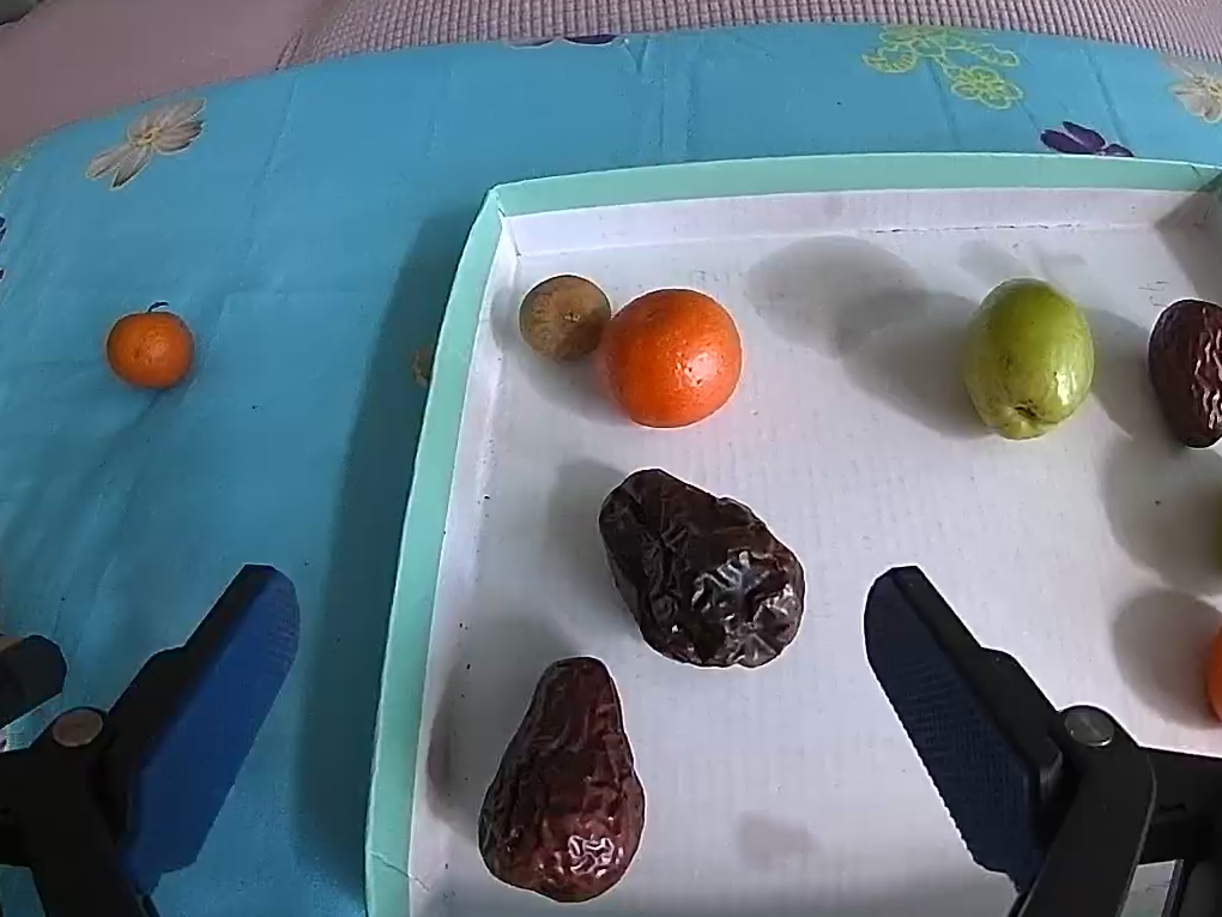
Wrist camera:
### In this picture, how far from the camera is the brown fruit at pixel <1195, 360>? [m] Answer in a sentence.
Measured from the camera, the brown fruit at pixel <1195, 360> is 0.156 m away.

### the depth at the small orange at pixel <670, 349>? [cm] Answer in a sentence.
The distance between the lens and the small orange at pixel <670, 349> is 18.3 cm.

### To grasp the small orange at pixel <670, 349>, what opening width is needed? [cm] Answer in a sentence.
The small orange at pixel <670, 349> is approximately 3.7 cm in width.

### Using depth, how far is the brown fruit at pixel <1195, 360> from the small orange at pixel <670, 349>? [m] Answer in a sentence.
Going straight from the brown fruit at pixel <1195, 360> to the small orange at pixel <670, 349> covers 0.157 m.

